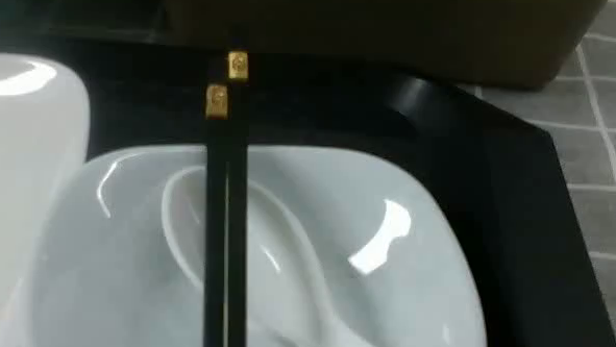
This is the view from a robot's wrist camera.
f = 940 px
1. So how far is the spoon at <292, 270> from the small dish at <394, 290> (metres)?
0.032m.
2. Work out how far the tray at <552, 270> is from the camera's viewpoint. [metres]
0.294m.
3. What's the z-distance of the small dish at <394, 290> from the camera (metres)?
0.287m.
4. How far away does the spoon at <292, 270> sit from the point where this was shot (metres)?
0.291m.
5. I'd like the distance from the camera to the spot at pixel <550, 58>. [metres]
0.401m.
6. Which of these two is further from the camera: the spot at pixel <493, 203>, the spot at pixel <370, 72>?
The spot at pixel <370, 72>.
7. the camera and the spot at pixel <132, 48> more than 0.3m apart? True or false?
True.
